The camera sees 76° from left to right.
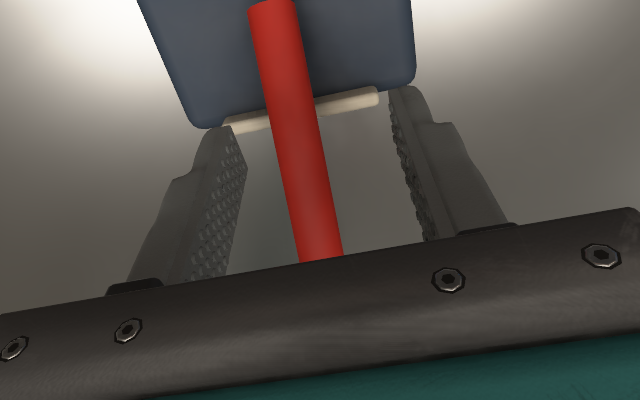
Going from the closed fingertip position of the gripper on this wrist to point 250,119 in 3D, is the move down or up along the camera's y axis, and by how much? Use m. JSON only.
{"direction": "up", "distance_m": 0.020}

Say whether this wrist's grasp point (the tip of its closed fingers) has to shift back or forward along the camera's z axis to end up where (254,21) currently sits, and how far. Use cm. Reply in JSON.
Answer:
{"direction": "forward", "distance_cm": 4.2}

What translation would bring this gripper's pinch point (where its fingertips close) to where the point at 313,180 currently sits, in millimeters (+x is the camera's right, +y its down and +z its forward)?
(-1, 16, 49)

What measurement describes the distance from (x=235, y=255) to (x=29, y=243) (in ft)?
0.617

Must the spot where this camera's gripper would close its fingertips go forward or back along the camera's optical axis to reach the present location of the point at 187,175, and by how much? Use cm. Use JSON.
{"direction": "back", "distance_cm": 2.6}

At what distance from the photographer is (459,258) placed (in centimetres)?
6.2

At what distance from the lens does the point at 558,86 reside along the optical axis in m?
0.293

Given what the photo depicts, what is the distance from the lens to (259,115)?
230 millimetres

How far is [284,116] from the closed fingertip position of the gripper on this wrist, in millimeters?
49

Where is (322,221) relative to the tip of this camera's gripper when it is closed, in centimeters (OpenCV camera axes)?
(0.4, 3.6, 5.2)

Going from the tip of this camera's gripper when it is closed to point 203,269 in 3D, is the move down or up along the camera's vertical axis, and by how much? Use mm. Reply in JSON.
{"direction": "down", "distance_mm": 42}

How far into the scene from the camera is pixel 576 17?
0.876 ft

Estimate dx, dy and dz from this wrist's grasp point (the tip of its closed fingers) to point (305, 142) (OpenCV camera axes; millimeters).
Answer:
(-5, -2, 47)

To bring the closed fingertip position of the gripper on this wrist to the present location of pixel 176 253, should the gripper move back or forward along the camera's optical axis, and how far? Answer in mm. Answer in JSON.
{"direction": "back", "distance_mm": 52}

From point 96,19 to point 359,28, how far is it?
0.177 m

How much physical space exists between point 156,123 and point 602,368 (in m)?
0.316

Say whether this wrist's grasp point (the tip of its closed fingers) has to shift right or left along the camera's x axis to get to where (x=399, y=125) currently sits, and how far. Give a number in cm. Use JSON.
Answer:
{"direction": "right", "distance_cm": 2.6}

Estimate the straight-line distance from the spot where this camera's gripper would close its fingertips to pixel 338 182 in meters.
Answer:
0.190

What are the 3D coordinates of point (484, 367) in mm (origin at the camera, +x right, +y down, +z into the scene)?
(19, 20, 48)

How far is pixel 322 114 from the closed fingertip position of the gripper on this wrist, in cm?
7.9
